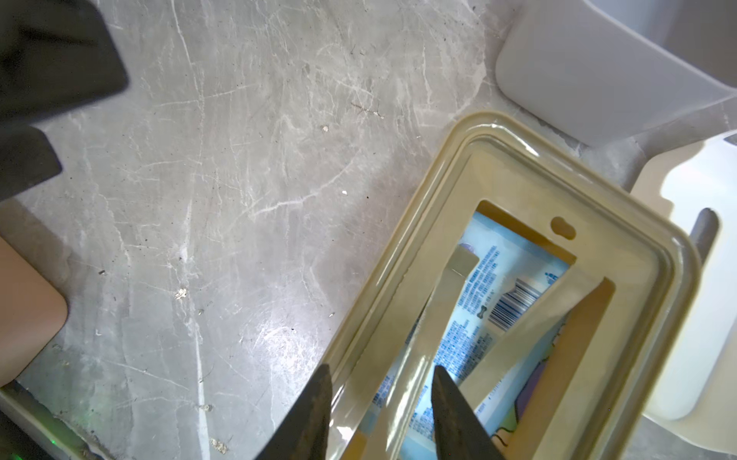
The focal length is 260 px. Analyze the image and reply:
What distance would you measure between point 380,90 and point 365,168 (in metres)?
0.061

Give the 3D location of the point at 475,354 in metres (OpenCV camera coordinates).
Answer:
(0.053, 0.061, 0.138)

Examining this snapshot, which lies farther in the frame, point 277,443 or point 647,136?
point 647,136

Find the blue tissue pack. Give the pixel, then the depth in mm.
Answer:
(490, 286), 137 mm

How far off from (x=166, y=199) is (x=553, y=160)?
0.259m

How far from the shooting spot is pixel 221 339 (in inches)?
7.71

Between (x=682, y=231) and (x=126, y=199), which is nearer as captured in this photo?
(x=682, y=231)

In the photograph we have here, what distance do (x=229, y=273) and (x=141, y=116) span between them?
0.134 m

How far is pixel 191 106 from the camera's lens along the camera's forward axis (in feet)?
0.664

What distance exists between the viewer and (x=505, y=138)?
0.419ft

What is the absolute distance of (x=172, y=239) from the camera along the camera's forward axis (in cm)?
19.7

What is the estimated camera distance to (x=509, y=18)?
0.711 ft

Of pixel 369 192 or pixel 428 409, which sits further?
pixel 369 192

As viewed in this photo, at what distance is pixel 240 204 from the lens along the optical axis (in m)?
0.201

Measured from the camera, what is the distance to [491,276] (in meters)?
0.137

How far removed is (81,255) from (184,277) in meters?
0.077

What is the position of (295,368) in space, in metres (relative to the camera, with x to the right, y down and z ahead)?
(-0.061, 0.099, 0.198)

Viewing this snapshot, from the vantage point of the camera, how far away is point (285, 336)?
0.651ft
